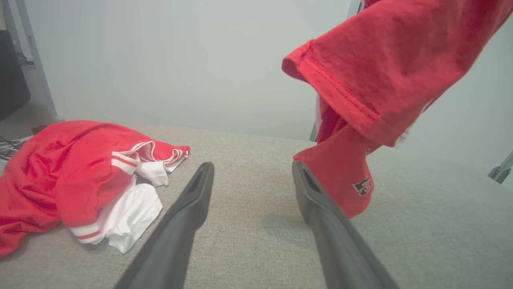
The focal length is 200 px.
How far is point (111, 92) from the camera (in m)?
0.641
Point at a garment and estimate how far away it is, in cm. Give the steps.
Location: (360, 108)
Opposite edges: (328, 32), (428, 107)
Apparent size = sqrt((428 - 328)**2 + (107 - 32)**2) = 125 px
Actual size ~ 9.0 cm
Depth = focal length * actual size / apparent size = 200 * 9.0 / 125 = 14.4 cm
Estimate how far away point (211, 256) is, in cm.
20.3
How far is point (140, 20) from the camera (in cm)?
54.8
